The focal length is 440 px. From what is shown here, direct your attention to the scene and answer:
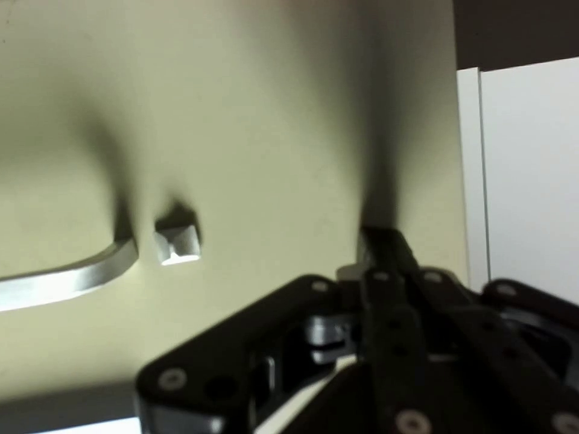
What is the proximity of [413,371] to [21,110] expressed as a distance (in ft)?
0.498

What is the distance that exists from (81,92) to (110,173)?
0.029 m

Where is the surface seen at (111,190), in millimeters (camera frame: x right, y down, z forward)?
(-65, -10, 163)

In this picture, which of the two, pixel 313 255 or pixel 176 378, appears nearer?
pixel 176 378

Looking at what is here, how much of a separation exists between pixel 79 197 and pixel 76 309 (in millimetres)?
46

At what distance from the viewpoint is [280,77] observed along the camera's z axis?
15.4 centimetres

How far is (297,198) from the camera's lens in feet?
0.545

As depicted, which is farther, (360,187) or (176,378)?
(360,187)

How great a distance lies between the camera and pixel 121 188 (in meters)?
0.163

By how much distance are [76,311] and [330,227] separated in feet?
0.344

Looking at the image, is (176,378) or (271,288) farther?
(271,288)

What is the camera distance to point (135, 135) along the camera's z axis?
158 mm

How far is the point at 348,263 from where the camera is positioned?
0.569 ft

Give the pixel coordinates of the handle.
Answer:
[24, 292]

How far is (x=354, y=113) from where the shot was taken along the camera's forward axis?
0.519ft

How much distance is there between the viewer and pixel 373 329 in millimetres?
95

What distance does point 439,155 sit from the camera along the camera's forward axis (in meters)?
0.163

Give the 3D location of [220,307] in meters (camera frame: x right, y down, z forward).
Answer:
(-0.028, 0.036, 0.177)
